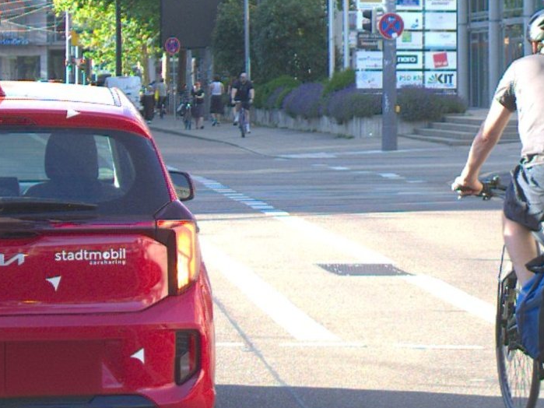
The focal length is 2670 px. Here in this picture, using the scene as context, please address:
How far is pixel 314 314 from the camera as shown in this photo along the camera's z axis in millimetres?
17099

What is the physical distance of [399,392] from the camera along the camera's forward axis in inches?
513

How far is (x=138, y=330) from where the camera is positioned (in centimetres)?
927

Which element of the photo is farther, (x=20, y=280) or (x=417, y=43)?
(x=417, y=43)

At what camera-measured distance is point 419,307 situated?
17889mm

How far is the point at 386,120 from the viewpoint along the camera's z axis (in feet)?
220

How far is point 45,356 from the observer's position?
923 centimetres

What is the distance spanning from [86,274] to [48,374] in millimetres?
372

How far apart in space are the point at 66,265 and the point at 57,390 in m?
0.43

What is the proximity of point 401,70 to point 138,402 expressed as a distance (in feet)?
194

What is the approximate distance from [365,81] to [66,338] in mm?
63243

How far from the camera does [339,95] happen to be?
7370 centimetres

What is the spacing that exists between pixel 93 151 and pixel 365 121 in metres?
59.4

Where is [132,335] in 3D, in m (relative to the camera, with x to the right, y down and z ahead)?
(-0.48, 0.45, 9.26)

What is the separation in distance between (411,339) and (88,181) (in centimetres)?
654

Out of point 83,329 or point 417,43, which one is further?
point 417,43

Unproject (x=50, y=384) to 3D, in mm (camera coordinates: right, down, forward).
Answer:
(-769, 620, 9267)

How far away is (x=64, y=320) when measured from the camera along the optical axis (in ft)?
30.3

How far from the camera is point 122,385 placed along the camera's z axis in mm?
9215

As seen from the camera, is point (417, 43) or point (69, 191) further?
point (417, 43)

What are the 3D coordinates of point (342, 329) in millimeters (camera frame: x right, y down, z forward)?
(423, 757, 16211)
